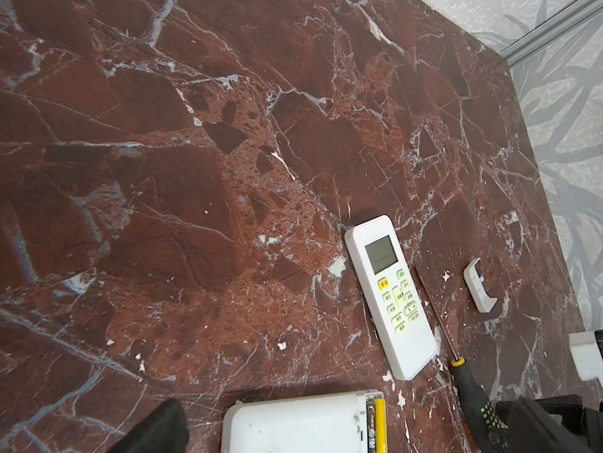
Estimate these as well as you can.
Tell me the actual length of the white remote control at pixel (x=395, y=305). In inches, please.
5.1
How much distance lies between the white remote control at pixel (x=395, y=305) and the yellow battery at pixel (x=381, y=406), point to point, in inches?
3.0
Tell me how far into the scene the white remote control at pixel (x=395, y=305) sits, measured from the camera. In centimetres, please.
29.5
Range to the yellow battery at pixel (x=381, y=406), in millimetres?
267
